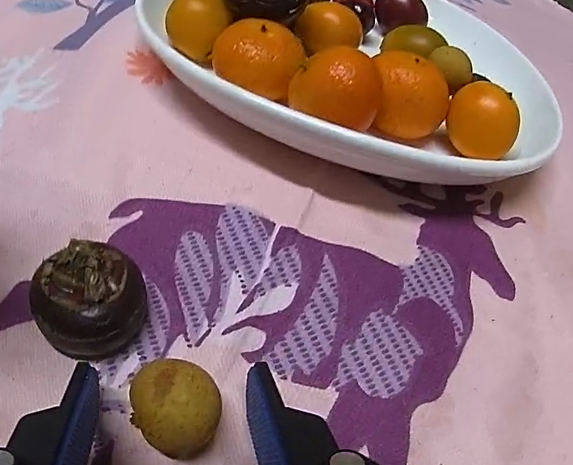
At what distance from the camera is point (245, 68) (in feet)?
0.643

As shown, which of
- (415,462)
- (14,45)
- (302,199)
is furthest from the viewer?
(14,45)

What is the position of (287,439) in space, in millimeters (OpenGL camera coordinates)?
(2, -42, -87)

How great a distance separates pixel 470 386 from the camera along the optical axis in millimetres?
147

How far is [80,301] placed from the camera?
12.0 centimetres

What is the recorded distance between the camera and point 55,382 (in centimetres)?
12.1

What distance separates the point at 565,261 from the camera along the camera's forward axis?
7.72 inches

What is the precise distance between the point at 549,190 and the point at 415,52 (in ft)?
0.345

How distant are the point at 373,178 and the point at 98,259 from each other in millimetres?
128

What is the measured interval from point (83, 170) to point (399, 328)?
137mm

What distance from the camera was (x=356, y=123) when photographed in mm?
182

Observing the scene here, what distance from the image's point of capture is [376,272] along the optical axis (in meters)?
0.169

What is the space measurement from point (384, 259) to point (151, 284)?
87 millimetres

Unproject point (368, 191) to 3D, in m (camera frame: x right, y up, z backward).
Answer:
(0.036, 0.018, -0.200)

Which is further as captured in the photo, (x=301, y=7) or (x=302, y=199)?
(x=301, y=7)

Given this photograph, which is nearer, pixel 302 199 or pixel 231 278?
pixel 231 278

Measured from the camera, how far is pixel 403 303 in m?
0.163

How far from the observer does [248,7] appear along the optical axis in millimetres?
208

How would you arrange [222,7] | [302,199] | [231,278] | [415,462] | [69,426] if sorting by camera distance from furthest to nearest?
[222,7] > [302,199] > [231,278] > [415,462] > [69,426]

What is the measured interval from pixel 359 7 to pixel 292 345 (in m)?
0.236

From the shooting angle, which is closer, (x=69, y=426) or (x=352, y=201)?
(x=69, y=426)

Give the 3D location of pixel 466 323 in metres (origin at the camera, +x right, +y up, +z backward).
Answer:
(0.070, -0.033, -0.164)

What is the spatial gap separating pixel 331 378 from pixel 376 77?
11.8 centimetres
